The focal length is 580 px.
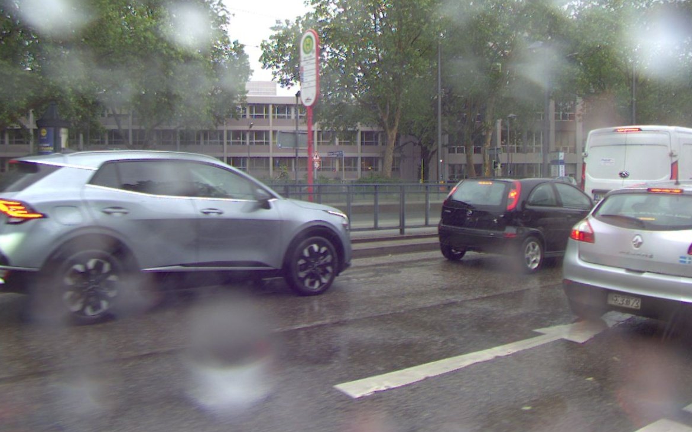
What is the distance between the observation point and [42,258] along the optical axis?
5.22 metres

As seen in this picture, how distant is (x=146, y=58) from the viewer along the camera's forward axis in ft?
103

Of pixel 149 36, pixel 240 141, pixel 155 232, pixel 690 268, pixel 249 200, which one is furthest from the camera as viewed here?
pixel 240 141

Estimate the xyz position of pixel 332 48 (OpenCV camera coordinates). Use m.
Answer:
(-1.10, -12.42, 44.24)

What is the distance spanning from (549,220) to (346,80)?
39.0 m

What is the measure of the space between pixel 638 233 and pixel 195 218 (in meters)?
4.21

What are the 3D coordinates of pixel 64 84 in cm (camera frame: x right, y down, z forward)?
(-1371, -614, 2685)

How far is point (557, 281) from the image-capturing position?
5728mm

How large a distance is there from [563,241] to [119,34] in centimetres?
3072

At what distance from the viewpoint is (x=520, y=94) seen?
46.4 metres

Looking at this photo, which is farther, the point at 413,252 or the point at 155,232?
the point at 413,252

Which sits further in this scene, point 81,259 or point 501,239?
point 501,239

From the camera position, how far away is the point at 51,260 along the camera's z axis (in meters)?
5.25

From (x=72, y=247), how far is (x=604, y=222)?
16.1 ft

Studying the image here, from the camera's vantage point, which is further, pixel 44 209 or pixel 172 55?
pixel 172 55

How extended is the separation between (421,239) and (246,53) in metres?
52.3

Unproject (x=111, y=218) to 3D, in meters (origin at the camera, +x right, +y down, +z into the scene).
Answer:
(-2.29, 0.03, 5.51)

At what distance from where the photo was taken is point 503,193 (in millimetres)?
9249

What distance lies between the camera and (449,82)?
2579 inches

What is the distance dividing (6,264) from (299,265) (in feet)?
10.4

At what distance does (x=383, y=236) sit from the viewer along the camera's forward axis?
11.4m

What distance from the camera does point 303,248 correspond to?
702 cm

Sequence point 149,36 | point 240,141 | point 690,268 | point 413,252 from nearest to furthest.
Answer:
point 690,268
point 413,252
point 149,36
point 240,141
